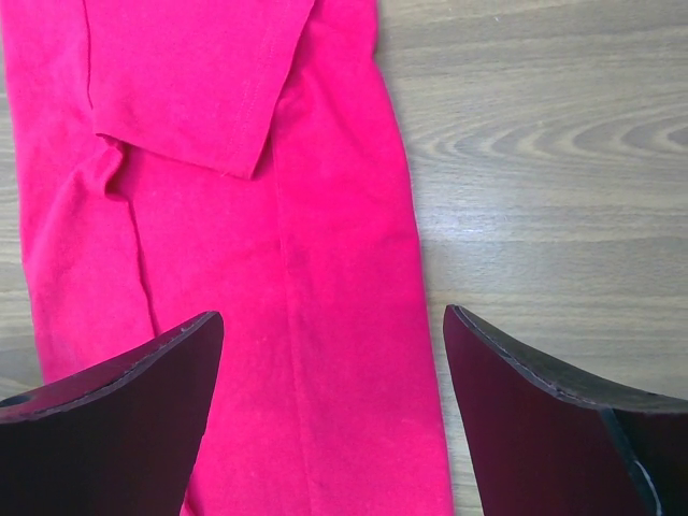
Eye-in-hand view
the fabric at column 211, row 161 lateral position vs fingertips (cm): 8.1 left
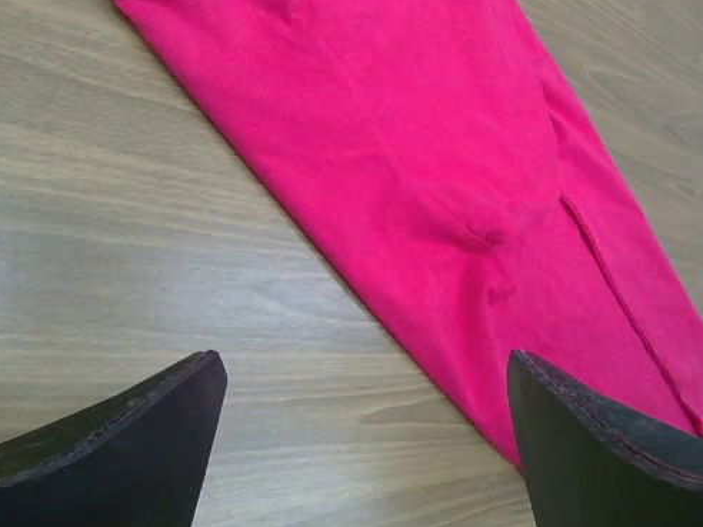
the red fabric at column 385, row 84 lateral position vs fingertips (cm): 0.6 right
